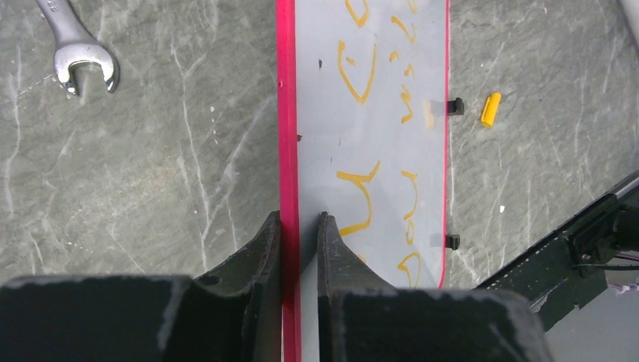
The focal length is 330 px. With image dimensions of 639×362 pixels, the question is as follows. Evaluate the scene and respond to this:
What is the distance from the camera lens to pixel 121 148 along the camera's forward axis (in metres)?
0.275

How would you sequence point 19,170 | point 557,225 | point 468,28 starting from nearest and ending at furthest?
point 19,170 → point 468,28 → point 557,225

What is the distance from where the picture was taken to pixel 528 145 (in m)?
0.424

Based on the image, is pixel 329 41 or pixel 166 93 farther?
pixel 166 93

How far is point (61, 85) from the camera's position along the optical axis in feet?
0.847

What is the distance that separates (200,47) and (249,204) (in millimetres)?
148

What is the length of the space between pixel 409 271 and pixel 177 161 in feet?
0.718

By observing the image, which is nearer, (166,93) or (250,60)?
(166,93)

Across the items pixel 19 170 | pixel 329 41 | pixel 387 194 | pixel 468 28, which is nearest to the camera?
pixel 329 41

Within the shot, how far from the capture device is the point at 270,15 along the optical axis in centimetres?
30.7

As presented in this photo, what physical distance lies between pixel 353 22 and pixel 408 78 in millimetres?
84

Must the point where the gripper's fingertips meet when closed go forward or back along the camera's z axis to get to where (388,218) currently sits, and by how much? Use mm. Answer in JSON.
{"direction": "forward", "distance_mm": 63}

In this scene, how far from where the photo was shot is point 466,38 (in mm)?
382

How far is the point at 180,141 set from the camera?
0.290 m

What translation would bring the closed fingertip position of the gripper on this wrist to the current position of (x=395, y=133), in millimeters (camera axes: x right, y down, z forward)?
(57, -51, 67)

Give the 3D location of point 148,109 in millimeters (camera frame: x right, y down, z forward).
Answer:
(-147, -63, 280)

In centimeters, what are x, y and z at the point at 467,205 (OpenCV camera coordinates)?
(18.3, 2.8, 39.8)

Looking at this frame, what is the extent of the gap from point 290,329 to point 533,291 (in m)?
0.454

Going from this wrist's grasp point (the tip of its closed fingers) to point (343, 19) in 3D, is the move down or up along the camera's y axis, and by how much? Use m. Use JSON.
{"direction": "up", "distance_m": 0.096}

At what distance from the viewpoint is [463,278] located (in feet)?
1.325

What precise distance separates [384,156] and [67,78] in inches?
10.08

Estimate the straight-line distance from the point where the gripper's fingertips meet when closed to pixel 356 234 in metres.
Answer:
0.039

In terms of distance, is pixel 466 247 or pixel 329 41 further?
pixel 466 247

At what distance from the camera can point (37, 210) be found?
259 mm

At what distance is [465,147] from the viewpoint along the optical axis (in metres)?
0.391

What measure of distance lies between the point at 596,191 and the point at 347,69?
0.509 metres

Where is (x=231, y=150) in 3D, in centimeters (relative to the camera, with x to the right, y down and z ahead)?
(-8.1, -3.0, 30.4)
